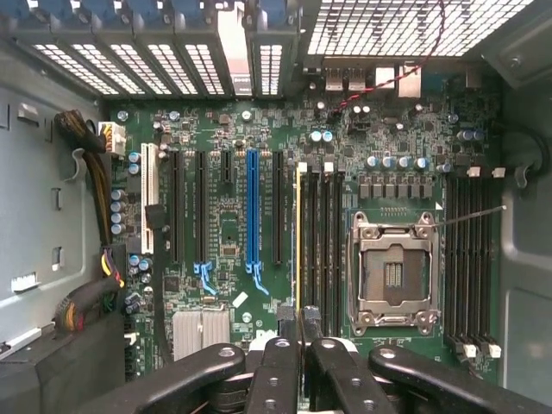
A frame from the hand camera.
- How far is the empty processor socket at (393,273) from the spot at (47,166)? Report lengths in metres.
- Around 0.26 m, point to point.
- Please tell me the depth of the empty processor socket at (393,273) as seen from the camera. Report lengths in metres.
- 0.28 m.
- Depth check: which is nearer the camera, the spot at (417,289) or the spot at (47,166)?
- The spot at (47,166) is in front.
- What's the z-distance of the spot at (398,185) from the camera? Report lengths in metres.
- About 0.27 m.
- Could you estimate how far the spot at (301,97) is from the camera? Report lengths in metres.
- It's 0.28 m away.
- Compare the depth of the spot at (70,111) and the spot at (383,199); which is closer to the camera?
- The spot at (70,111), I think.
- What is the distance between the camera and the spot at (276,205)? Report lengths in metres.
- 0.27 m.
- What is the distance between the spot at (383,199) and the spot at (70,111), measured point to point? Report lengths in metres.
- It comes to 0.23 m.
